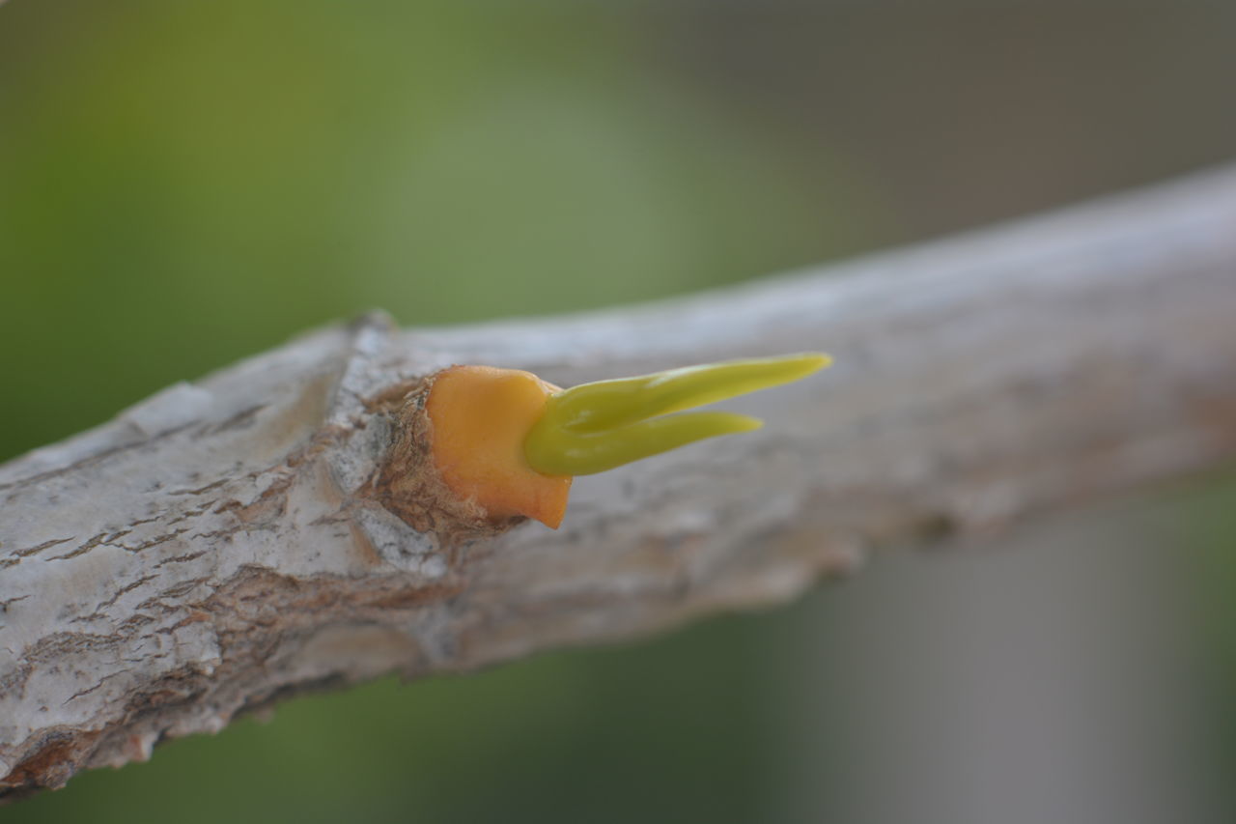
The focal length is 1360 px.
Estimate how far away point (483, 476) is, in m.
0.052
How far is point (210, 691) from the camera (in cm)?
5.7
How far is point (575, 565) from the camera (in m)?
0.067
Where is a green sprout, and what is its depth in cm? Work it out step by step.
Location: (650, 412)
Endpoints: (524, 449), (830, 360)
Size in pixels = √((830 − 524)² + (449 − 360)²) = 319 px
Actual size ≈ 1.2 cm
Depth = focal length × actual size / size in pixels = 1360 × 1.2 / 319 = 5.1 cm
